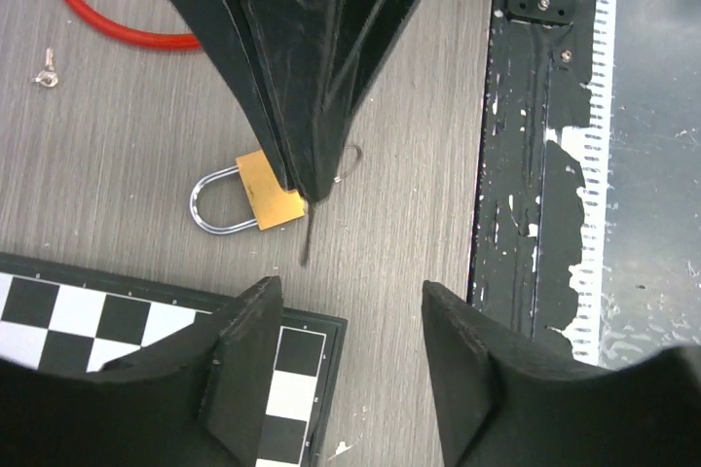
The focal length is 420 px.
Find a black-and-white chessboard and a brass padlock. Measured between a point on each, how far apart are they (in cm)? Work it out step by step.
Black-and-white chessboard: at (60, 318), depth ≈ 32.6 cm
Brass padlock: at (278, 204), depth ≈ 35.7 cm
Gap in the image plane ≈ 18.9 cm
Depth gap = 35.7 - 32.6 = 3.1 cm
Total distance = sqrt(gap in the image plane^2 + depth gap^2) = sqrt(18.9^2 + 3.1^2) = 19.2 cm
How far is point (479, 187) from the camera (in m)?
0.396
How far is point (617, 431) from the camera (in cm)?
4.4
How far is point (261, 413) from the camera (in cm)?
12.2
